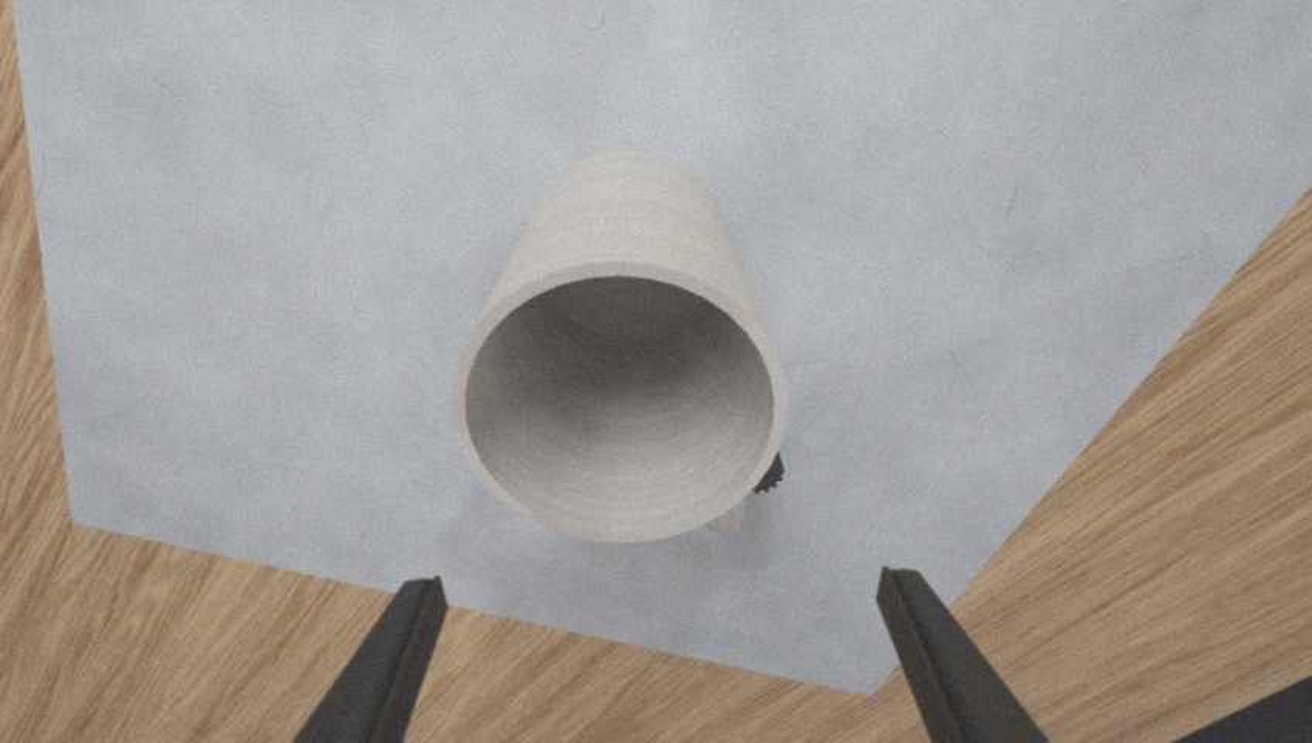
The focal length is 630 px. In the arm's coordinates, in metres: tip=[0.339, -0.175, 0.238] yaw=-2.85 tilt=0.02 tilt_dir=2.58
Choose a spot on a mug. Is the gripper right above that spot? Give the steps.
Mug: pixel (622, 361)
Spot straight below the gripper: (649, 271)
Offset right in the image ≈ -0.012 m
Offset up in the image ≈ -0.029 m
Image right, in the arm's axes = (cos(yaw), sin(yaw)) = (cos(-2.85), sin(-2.85)) = (-0.958, -0.287)
Image up, in the arm's axes = (-sin(yaw), cos(yaw)) = (0.287, -0.958)
Move = offset right · image right + offset up · image up = -0.012 · (-0.958, -0.287) + (-0.029) · (0.287, -0.958) = (0.003, 0.031) m
New position = tip + move = (0.339, -0.175) + (0.003, 0.031) = (0.342, -0.144) m
Length of the move = √(0.003² + 0.031²) = 0.031 m
Lined up (within 0.02 m)? 0.031 ≥ 0.02, so no
